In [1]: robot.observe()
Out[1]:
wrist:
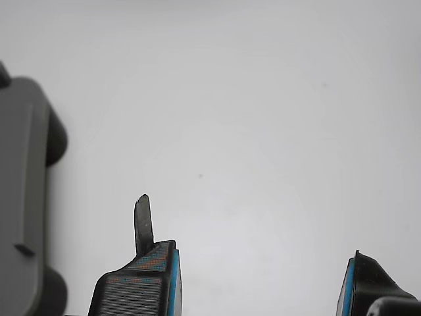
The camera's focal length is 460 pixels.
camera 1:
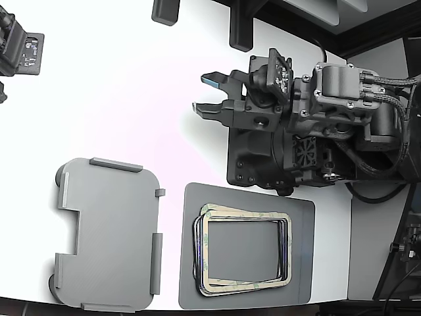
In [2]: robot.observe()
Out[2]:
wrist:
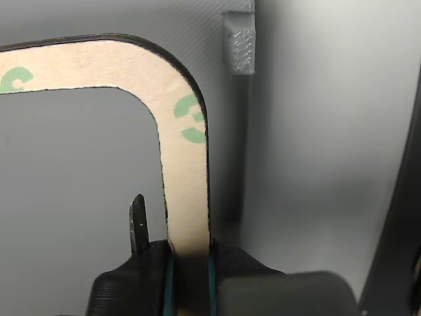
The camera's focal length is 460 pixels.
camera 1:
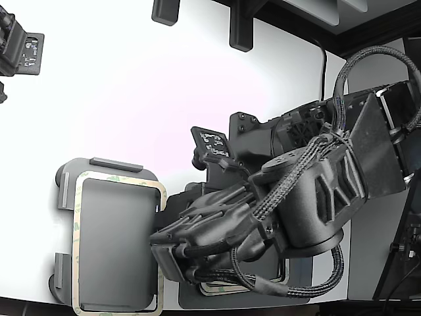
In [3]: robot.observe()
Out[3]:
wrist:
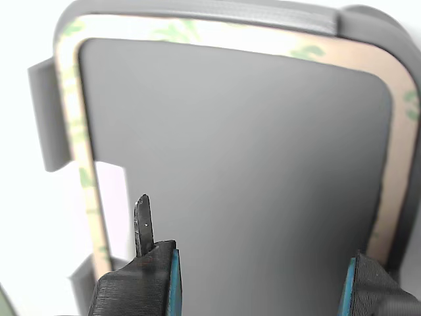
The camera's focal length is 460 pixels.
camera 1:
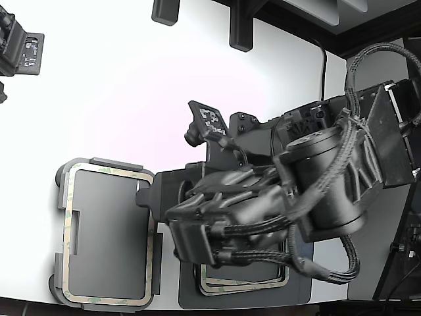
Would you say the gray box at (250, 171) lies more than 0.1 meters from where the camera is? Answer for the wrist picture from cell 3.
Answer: Yes.
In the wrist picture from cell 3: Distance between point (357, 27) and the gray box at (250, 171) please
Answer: 0.079 meters.
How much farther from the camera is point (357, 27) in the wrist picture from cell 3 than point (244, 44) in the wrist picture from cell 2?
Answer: 0.039 meters.
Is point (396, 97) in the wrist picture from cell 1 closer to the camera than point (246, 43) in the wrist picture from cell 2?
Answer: No.
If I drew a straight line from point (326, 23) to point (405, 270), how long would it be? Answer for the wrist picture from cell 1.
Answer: 0.217 meters.
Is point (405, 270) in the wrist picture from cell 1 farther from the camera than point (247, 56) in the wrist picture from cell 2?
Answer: Yes.
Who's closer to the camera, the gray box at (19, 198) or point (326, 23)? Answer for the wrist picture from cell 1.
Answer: The gray box at (19, 198).
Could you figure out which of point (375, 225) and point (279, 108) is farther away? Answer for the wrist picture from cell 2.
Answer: Point (375, 225).
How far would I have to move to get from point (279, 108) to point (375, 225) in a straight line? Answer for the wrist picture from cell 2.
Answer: 0.086 meters.
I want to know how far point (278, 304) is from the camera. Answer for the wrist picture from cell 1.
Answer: 0.268 meters.
